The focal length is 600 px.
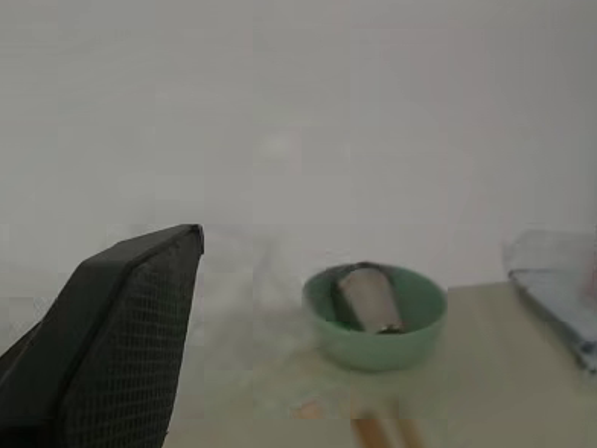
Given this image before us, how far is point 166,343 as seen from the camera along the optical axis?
8.8cm

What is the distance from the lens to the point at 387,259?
676 millimetres

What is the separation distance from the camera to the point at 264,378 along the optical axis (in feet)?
1.66

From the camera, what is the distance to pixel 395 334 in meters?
0.51

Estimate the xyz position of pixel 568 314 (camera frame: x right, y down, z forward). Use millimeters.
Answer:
(286, 96, 620)

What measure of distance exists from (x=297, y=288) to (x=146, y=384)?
521mm

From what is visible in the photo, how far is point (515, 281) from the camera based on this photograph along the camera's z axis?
2.335 ft

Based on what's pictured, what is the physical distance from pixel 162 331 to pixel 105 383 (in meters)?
0.02

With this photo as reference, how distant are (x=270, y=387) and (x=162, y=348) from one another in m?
0.43

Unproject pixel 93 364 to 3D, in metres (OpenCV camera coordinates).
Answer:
(-0.022, 0.015, 0.066)

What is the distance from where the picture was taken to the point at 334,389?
50.0 cm

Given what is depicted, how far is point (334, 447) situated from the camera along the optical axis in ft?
1.43

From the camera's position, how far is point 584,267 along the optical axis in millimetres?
706

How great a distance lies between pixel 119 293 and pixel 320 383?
0.45 m

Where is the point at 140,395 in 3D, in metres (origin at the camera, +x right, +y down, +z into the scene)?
(-0.020, 0.021, 0.078)

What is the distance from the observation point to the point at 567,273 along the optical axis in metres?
0.70
